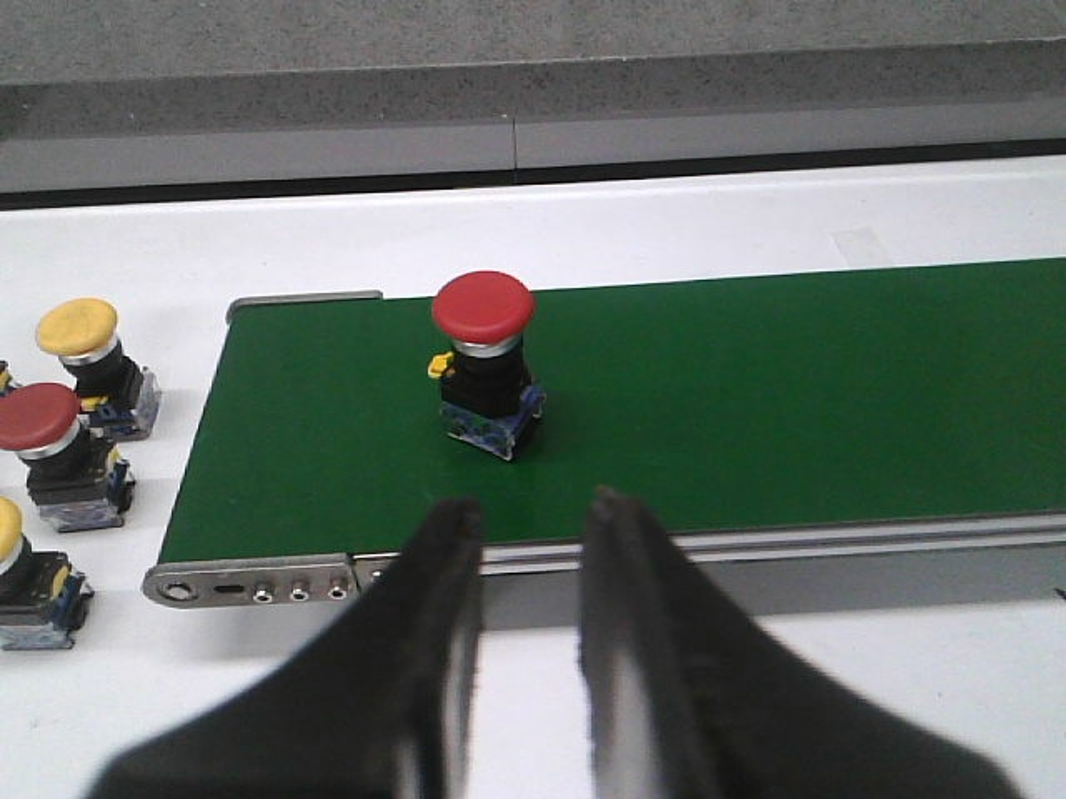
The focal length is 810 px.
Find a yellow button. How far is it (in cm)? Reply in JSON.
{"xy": [75, 328], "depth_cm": 40.2}
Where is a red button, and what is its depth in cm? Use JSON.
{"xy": [487, 307], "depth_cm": 30.7}
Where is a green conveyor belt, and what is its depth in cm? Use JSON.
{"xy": [826, 398], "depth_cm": 36.5}
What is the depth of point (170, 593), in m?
0.32
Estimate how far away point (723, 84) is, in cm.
55.2
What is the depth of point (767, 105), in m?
0.57
